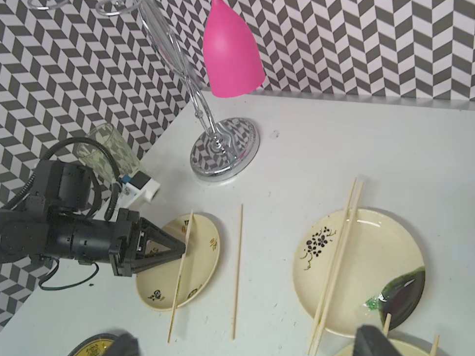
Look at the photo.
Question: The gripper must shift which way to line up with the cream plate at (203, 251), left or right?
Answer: left

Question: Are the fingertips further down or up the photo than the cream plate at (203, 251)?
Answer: down

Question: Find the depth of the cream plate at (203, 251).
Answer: about 0.515 m

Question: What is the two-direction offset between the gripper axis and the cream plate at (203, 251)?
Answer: left 0.034 m, down 0.264 m

